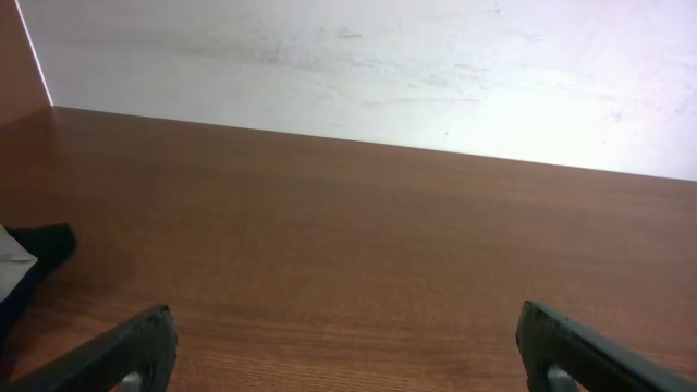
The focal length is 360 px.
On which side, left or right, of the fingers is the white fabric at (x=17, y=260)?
Left.

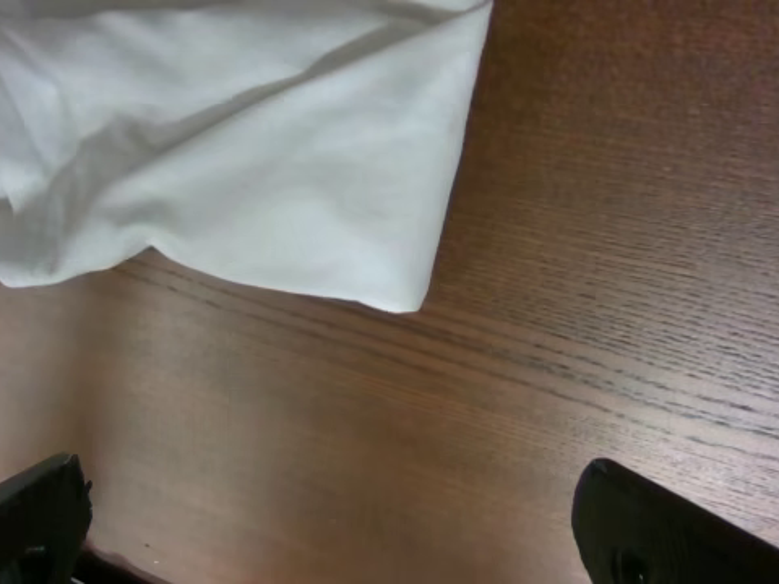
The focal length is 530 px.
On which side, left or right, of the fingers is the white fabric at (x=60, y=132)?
Left.

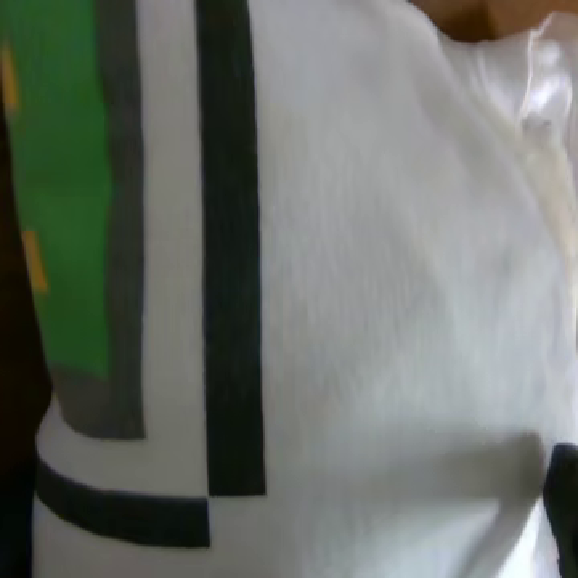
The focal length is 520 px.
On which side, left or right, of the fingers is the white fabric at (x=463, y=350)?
Right.

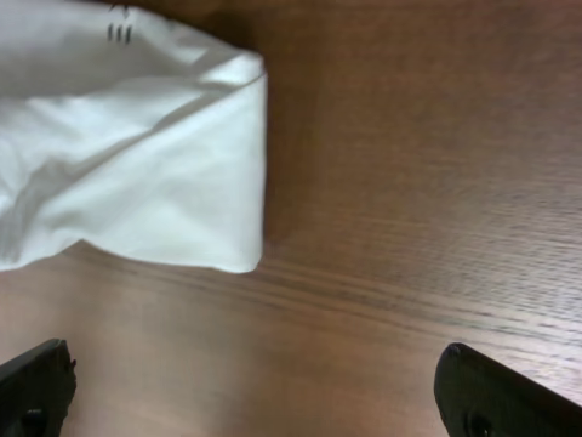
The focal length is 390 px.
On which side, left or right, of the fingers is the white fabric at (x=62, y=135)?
Left.

